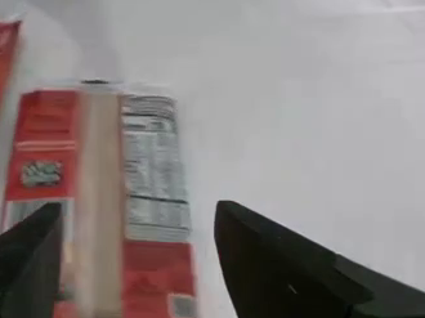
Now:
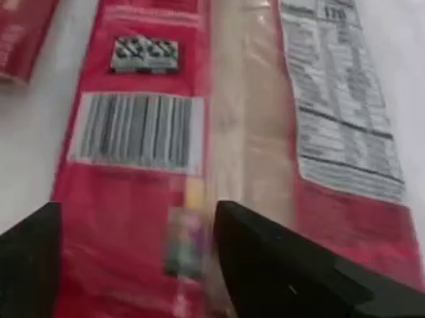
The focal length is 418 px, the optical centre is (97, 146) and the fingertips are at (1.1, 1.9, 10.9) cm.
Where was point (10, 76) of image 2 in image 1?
out of view
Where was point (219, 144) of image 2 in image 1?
[82, 224]
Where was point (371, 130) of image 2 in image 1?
[173, 200]
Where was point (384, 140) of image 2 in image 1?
[181, 205]
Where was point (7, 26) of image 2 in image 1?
out of view
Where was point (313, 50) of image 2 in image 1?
[142, 153]
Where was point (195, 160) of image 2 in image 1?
[69, 234]
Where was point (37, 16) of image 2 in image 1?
out of view
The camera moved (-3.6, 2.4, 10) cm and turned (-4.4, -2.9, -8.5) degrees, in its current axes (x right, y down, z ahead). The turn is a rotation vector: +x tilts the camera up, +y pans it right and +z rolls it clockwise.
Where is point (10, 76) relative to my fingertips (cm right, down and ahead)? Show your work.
Same point in image 1: out of view, so can't triangulate
Estimated depth ≈ 13.1 cm
Right of the camera = (x - centre x) * depth / focal length = (10 - 97) * 13.1 / 418 = -2.7 cm
Down from the camera = (y - centre y) * depth / focal length = (76 - 146) * 13.1 / 418 = -2.2 cm
From the fingertips = (right, down, depth) - fingertips = (-2.7, -2.2, 13.1) - (1.1, 1.9, 10.9) = (-3.8, -4.1, 2.2) cm
If I closed now, would that point be between the fingertips? no
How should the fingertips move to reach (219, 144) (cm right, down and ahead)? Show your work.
Same point in image 1: (82, 224)
Lens distortion: small
With the camera's turn undone = (82, 224) rotated by (4.4, 2.9, 8.5) degrees = (94, 190)
Shift in x = 94 - 219 = -125 px
Pixels from centre = 94 - 97 = -3 px
Depth = (focal length * move right - pixels from centre * move ahead) / shift = (418 * (-3.6) - (-3) * 10) / (-125) = (-1504.8 - (-30)) / (-125) = -1474.8 / (-125) = 11.8 cm
Right of the camera = (x - centre x) * depth / focal length = (219 - 97) * 11.8 / 418 = 3.4 cm
Down from the camera = (y - centre y) * depth / focal length = (144 - 146) * 11.8 / 418 = -0.1 cm
From the fingertips = (right, down, depth) - fingertips = (3.4, -0.1, 11.8) - (1.1, 1.9, 10.9) = (2.3, -2.0, 0.9) cm
If I closed now, would that point be between the fingertips? maybe
